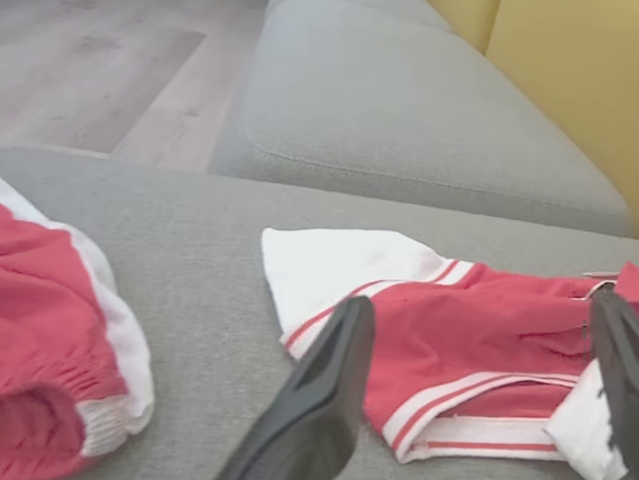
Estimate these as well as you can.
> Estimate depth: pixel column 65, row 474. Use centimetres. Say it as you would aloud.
Twenty-two centimetres.
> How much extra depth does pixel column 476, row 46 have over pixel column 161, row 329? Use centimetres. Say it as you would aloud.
One hundred thirty-five centimetres.
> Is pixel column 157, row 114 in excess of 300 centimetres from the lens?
No.
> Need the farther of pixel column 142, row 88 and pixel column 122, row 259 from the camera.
Pixel column 142, row 88.
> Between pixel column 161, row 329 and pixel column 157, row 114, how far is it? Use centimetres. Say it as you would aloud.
One hundred thirty-six centimetres.
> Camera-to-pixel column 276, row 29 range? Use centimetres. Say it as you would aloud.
One hundred nineteen centimetres.
